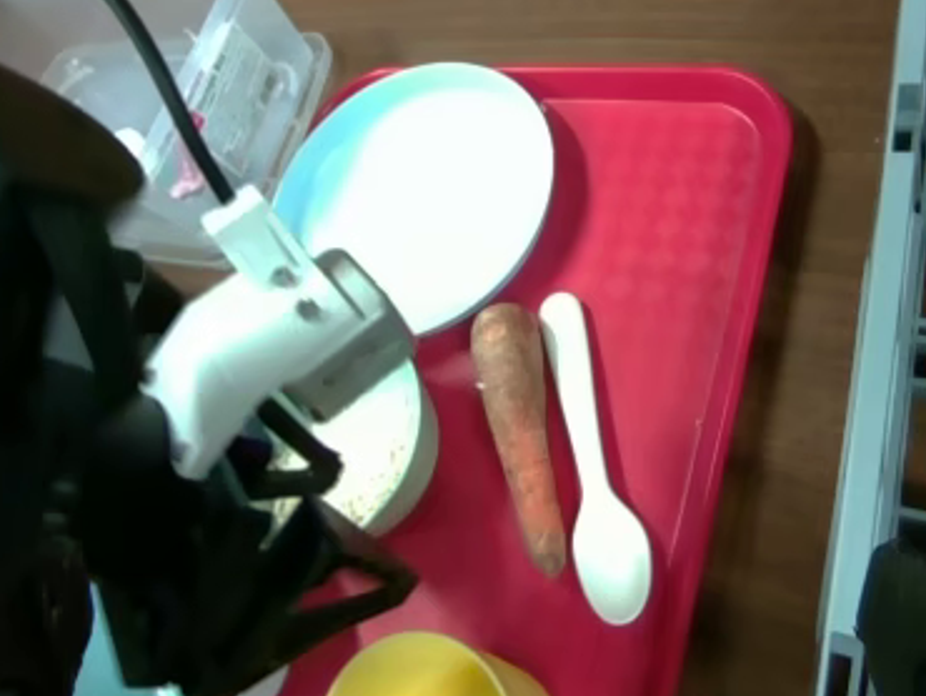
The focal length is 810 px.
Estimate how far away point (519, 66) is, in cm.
50.7
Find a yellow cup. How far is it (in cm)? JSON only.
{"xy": [419, 684], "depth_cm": 31.0}
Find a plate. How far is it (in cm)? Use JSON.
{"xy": [419, 179], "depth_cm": 49.2}
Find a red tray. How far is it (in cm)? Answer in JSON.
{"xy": [669, 133], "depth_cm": 43.6}
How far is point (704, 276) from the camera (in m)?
0.394
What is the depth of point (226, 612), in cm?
23.0
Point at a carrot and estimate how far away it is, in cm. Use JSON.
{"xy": [509, 349], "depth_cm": 38.5}
